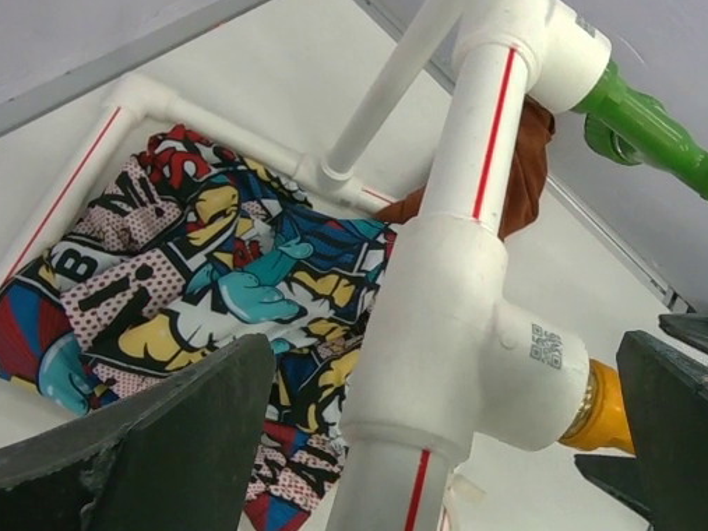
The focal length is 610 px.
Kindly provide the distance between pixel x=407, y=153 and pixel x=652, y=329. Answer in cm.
around 37.8 centimetres
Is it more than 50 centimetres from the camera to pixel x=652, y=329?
yes
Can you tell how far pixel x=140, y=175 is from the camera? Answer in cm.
around 51.9 centimetres
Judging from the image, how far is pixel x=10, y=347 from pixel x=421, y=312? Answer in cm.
around 39.1 centimetres
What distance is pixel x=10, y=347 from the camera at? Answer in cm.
around 44.9 centimetres
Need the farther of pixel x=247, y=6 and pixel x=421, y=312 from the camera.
pixel x=247, y=6
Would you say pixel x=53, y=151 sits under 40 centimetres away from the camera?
no
